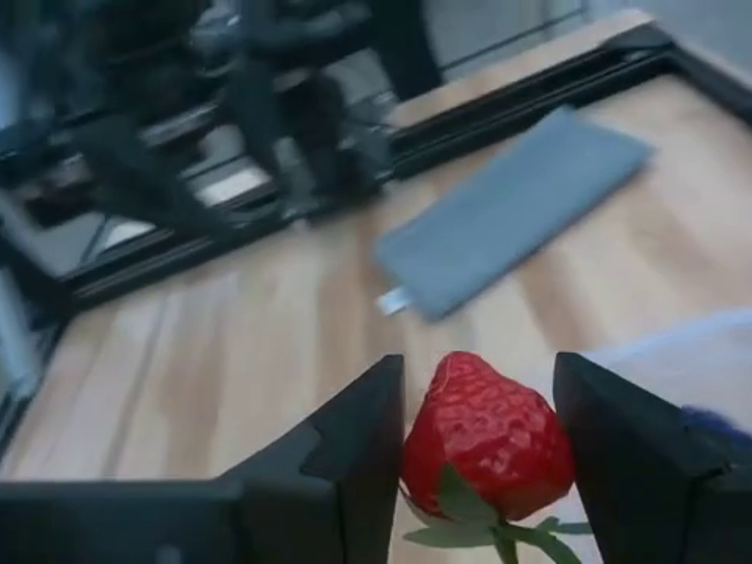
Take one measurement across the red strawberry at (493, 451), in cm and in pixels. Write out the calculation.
Actual size ≈ 3.0 cm
Edge pixels: (417, 418), (570, 485)
Size in pixels = sqrt((570 - 417)^2 + (485 - 418)^2) = 167 px
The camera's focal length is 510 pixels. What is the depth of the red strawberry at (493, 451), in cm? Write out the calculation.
Distance = focal length * actual size / size in pixels = 510 * 3.0 / 167 = 9.2 cm
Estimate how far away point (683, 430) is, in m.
0.070
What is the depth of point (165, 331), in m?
0.523
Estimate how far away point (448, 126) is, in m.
0.573
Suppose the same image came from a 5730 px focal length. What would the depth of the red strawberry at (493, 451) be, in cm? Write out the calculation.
Distance = focal length * actual size / size in pixels = 5730 * 3.0 / 167 = 102.9 cm
